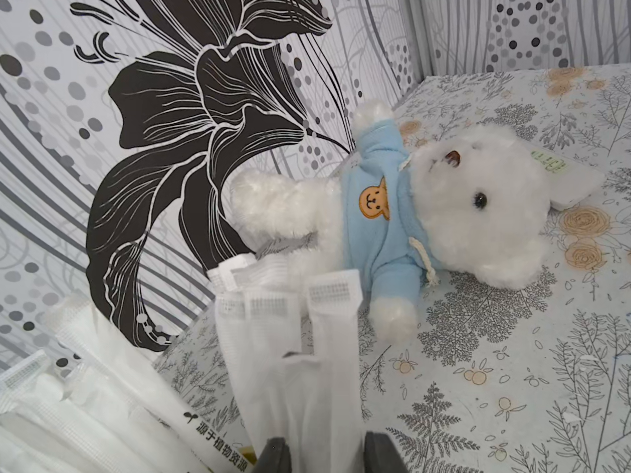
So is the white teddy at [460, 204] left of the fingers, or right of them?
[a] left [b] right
[b] right
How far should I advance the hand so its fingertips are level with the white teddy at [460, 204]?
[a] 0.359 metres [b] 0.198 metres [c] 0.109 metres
[b] 0.198 metres
